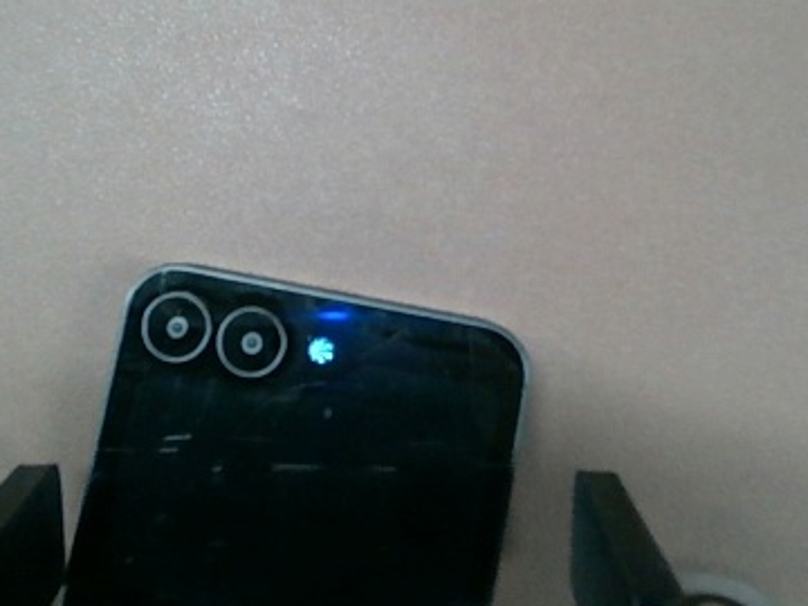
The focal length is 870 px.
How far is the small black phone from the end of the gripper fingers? Roughly 1.3 cm.
